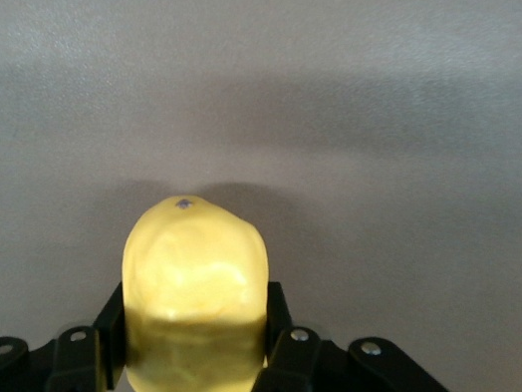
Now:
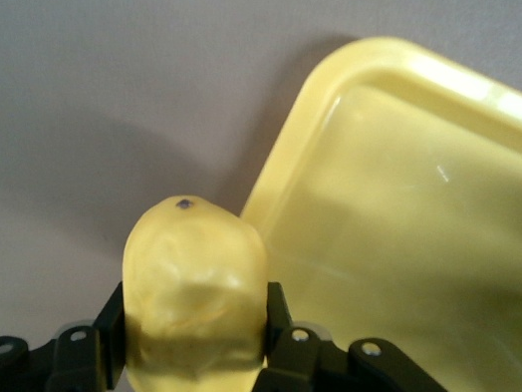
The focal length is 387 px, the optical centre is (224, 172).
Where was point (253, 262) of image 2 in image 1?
moved
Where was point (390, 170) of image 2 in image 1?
out of view
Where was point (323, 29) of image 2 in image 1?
out of view
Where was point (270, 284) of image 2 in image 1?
on the gripper
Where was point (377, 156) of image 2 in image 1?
out of view
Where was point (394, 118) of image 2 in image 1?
out of view
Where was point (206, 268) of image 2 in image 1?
moved
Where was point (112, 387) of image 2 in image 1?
on the gripper
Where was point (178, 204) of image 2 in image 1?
moved
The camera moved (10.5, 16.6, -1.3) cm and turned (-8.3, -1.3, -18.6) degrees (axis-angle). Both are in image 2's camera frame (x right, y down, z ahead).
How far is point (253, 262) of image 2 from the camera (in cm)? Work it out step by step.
In image 1: it moved, so can't triangulate
Depth by eye ≈ 13.3 cm
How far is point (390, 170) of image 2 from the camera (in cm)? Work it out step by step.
In image 1: out of view, so can't triangulate
Depth by eye ≈ 21.9 cm
